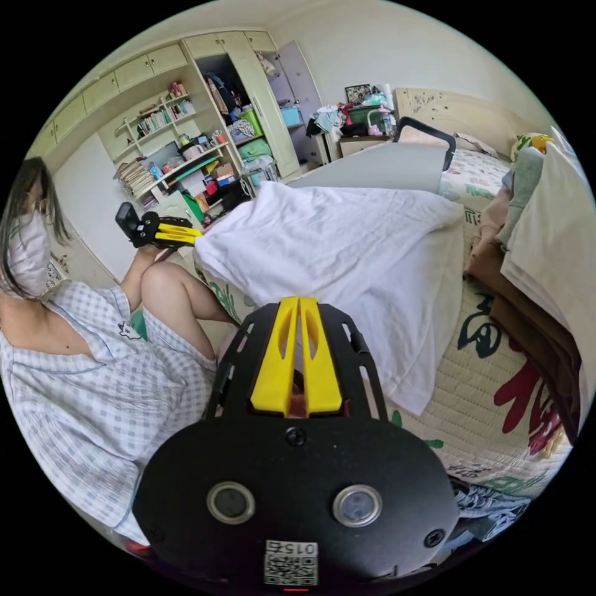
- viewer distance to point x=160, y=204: 138.4 cm
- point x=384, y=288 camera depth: 17.7 cm
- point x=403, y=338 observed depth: 14.9 cm
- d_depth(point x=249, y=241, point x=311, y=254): 7.3 cm
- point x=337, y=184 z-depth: 40.1 cm
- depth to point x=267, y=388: 6.4 cm
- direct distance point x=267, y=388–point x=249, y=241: 30.1 cm
